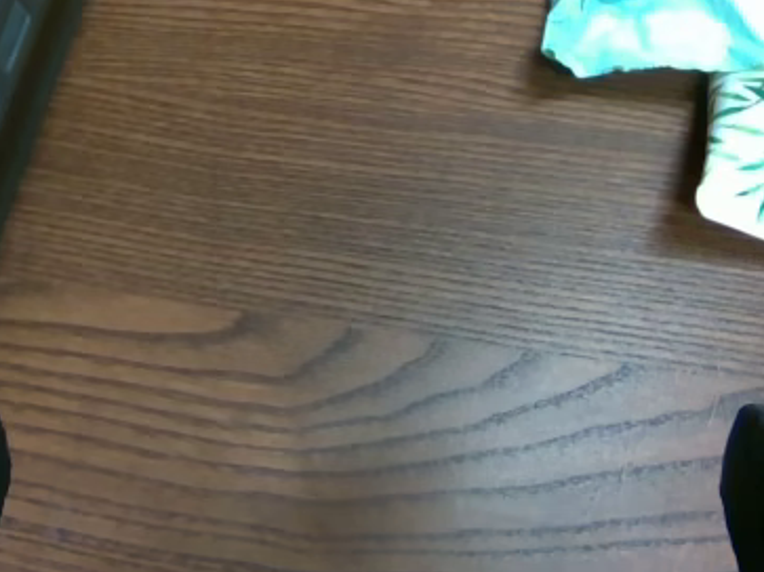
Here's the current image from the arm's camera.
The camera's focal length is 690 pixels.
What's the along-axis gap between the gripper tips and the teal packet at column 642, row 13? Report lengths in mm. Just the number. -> 183
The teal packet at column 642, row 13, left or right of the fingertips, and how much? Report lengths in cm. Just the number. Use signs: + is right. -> +10.5
